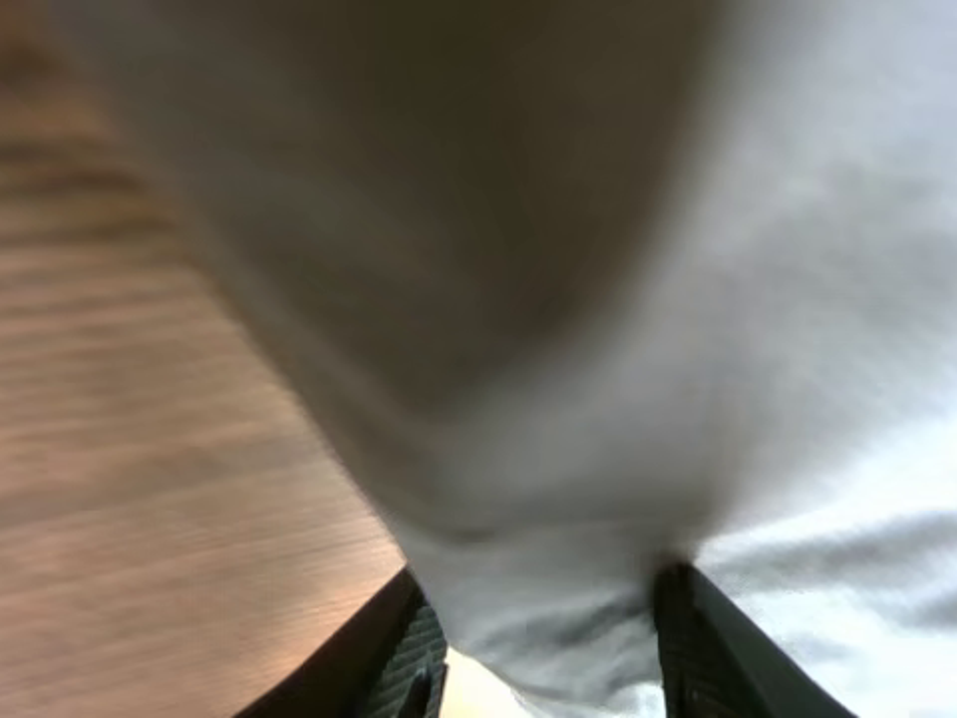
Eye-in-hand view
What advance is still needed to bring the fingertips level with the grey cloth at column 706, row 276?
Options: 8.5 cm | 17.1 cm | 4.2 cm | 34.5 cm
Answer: 4.2 cm
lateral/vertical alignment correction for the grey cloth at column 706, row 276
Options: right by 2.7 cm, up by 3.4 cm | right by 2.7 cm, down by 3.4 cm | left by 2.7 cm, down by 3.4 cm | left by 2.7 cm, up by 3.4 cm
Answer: right by 2.7 cm, up by 3.4 cm
